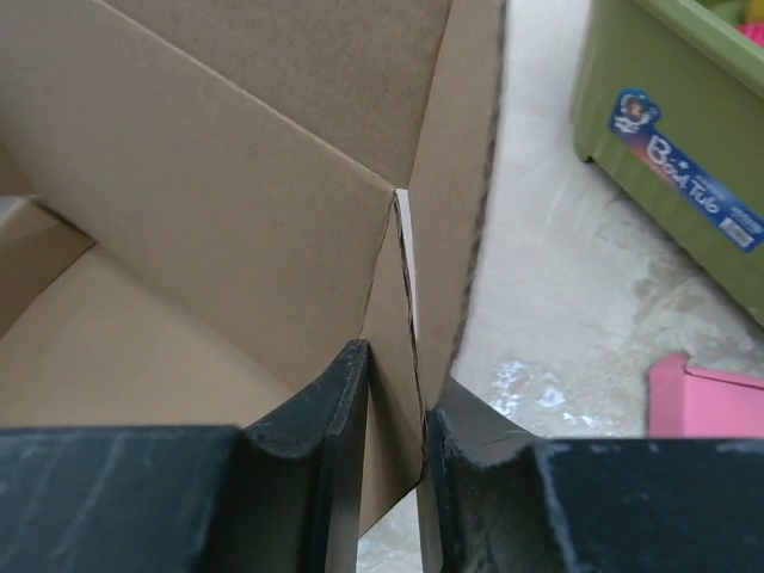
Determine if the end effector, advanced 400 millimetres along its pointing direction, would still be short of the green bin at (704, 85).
No
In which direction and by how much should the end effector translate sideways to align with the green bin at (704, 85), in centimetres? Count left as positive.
-15.7
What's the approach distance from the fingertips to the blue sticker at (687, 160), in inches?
5.9
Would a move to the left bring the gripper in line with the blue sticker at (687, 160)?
No
